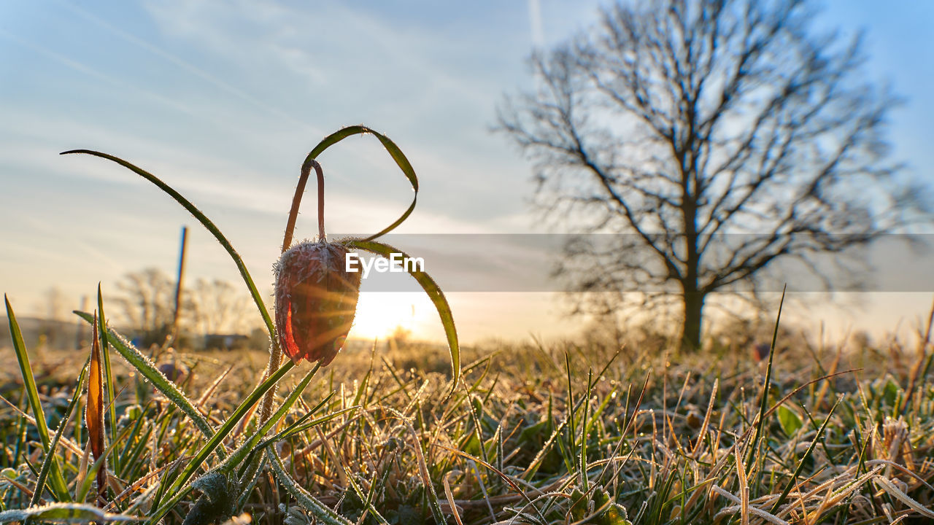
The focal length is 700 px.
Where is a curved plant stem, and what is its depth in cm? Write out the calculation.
Pixel: (286, 244)
Opposite edges: (262, 423), (314, 160)
Apparent size = √((314 - 262)² + (423 - 160)²) = 268 px
Real size ≈ 7.9 cm
Depth = focal length × real size / apparent size = 700 × 7.9 / 268 = 20.6 cm
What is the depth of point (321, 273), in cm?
19.2
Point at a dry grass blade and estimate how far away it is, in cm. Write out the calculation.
Pixel: (97, 415)
Opposite edges: (95, 312), (101, 507)
Apparent size = √((101 - 95)² + (507 - 312)²) = 195 px
Real size ≈ 5.5 cm
Depth = focal length × real size / apparent size = 700 × 5.5 / 195 = 19.7 cm
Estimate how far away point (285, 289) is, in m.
0.194
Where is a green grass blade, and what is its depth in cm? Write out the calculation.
Pixel: (203, 222)
Opposite edges: (71, 149), (274, 327)
Apparent size = √((274 - 71)² + (327 - 149)²) = 270 px
Real size ≈ 7.5 cm
Depth = focal length × real size / apparent size = 700 × 7.5 / 270 = 19.4 cm
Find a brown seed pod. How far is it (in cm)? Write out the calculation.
Pixel: (315, 301)
Opposite edges: (310, 362), (319, 241)
Apparent size = √((319 - 310)² + (362 - 241)²) = 121 px
Real size ≈ 3.3 cm
Depth = focal length × real size / apparent size = 700 × 3.3 / 121 = 19.1 cm
